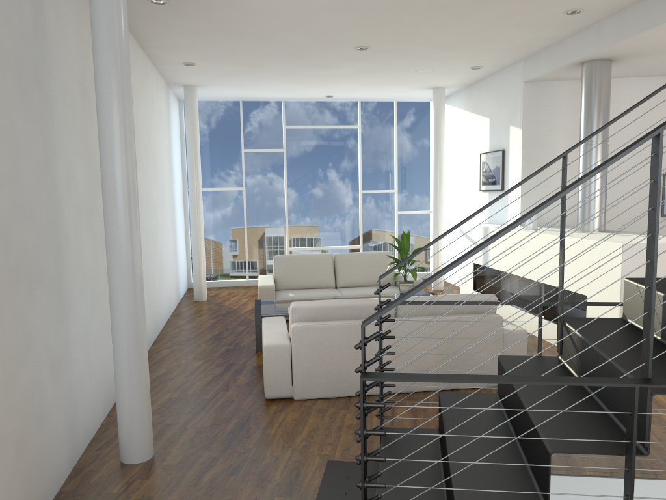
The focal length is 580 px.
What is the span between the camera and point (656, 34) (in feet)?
12.5

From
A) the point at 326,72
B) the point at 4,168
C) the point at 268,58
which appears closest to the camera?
the point at 4,168

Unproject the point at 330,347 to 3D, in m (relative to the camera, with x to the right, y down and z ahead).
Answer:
(-0.02, 0.48, 3.34)

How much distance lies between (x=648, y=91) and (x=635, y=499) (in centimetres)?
418

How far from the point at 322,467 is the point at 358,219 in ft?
18.2

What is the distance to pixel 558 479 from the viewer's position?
2.47 m

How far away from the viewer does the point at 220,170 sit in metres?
7.50

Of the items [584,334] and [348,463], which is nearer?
[584,334]

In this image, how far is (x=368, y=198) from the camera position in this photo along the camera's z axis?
7840 mm

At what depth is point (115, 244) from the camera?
2476mm

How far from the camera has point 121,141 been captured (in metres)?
2.43

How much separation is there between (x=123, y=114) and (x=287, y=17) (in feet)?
6.44

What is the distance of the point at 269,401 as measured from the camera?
11.0 ft

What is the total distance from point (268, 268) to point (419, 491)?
5.92 m

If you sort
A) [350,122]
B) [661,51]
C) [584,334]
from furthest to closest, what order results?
[350,122] → [661,51] → [584,334]

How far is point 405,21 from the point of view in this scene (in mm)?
4134

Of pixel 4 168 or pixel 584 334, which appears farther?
pixel 584 334

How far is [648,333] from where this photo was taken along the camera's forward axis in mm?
1476

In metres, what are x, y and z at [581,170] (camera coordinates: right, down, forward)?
(2.03, -0.77, 4.70)

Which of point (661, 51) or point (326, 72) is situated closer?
point (661, 51)

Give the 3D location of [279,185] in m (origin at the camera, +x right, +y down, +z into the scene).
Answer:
(-0.71, -1.06, 7.64)

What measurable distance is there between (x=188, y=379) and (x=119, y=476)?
1302 millimetres

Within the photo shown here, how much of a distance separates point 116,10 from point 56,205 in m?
0.85
